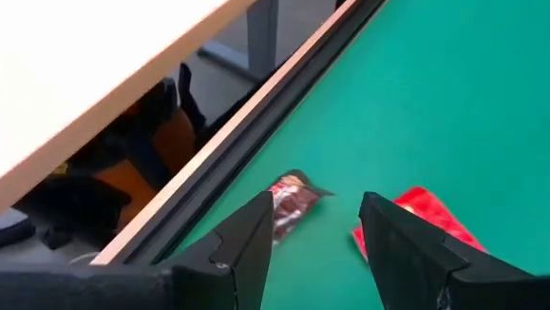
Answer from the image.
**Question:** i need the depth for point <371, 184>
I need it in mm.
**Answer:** 237 mm or so.

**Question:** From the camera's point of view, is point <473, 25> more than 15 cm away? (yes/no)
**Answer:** Yes

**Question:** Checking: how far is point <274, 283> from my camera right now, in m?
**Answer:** 0.198 m from the camera.

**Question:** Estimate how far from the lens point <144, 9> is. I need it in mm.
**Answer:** About 295 mm.

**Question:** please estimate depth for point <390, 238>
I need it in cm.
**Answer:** I'd estimate 7.7 cm.

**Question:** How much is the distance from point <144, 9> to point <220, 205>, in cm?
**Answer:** 20.9 cm

